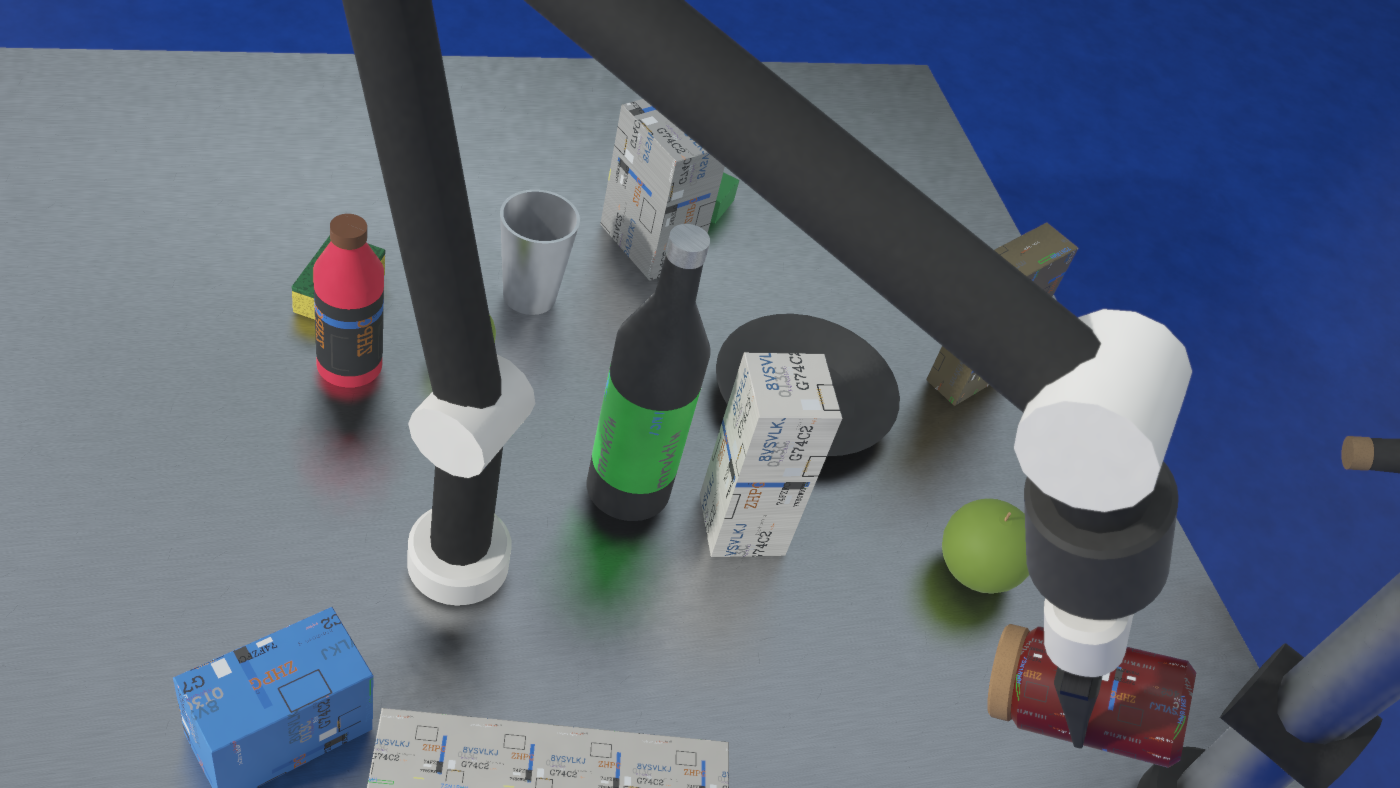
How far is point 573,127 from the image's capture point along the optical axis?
151.7 centimetres

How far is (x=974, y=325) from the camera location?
0.60m

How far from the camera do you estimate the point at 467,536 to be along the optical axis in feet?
3.41

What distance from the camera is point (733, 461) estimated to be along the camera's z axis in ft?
3.59

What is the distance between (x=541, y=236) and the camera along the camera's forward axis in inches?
51.51

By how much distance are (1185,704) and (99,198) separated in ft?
3.54

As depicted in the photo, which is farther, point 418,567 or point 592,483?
point 592,483

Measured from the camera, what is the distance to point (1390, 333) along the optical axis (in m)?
2.54

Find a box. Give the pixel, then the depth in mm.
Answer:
(276, 702), 914 mm

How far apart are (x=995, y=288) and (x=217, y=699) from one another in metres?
0.61

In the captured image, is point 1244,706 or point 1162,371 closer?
point 1162,371

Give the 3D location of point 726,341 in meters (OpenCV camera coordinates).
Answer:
(0.026, -0.051, 1.305)

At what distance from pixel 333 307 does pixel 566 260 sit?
0.24 m

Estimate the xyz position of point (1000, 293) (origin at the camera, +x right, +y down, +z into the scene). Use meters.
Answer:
(0.134, -0.045, 0.596)

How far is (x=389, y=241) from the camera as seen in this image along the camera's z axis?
1.34 meters

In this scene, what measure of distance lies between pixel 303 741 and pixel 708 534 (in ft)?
1.26

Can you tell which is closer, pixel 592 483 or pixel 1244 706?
pixel 1244 706

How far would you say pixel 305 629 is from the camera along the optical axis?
954 millimetres
